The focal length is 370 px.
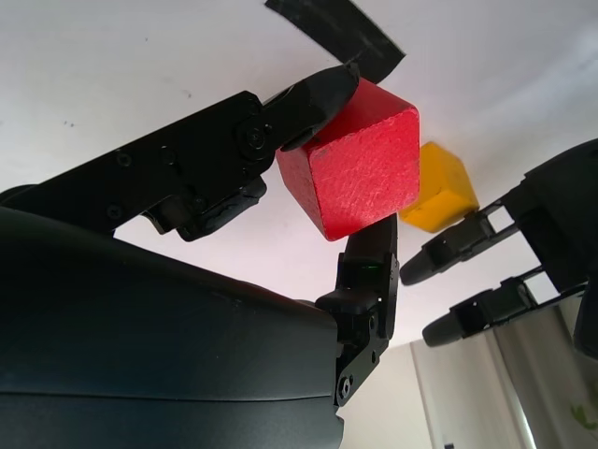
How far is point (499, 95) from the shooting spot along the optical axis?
0.822 feet

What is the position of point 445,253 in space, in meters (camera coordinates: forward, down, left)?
(0.266, 0.021, -0.100)

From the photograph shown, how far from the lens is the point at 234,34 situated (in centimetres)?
20.1

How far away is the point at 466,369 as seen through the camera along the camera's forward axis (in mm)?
1486

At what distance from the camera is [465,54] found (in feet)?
0.727

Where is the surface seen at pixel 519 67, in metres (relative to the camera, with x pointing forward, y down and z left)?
(0.232, -0.101, -0.136)

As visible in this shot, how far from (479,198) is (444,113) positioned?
13.4 cm

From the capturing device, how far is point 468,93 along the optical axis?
247mm

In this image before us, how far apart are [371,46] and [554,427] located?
1.796 metres

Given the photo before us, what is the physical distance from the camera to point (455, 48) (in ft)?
0.713

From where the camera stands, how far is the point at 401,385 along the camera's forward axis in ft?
3.900

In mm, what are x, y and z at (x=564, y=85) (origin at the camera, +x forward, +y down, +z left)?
(247, -95, -175)

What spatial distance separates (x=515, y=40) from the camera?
216 mm

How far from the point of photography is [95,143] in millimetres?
264

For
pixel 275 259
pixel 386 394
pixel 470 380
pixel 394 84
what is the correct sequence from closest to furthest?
pixel 394 84 → pixel 275 259 → pixel 386 394 → pixel 470 380

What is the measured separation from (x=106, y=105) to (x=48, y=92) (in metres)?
0.033

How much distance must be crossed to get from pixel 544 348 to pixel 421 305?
49.47 inches

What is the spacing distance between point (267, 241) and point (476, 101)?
0.245 meters

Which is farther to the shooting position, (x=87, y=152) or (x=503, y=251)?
(x=503, y=251)

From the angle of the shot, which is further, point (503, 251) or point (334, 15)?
point (503, 251)

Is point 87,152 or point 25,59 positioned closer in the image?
point 25,59

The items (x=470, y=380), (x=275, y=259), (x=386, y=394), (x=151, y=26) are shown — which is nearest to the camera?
(x=151, y=26)

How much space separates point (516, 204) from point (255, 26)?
18.9 cm
